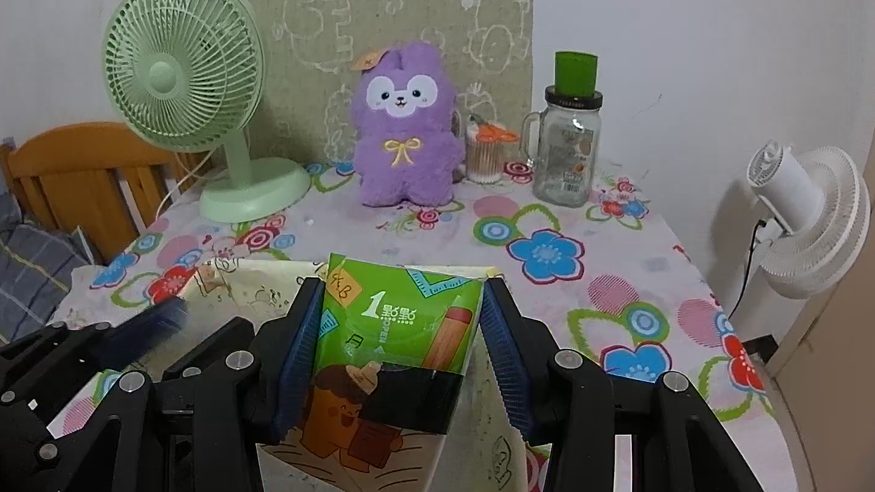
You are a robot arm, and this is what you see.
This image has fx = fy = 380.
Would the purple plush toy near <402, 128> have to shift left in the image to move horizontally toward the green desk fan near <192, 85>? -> yes
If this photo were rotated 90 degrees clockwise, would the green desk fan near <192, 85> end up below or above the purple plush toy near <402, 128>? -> above
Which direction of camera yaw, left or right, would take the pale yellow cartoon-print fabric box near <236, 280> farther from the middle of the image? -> right
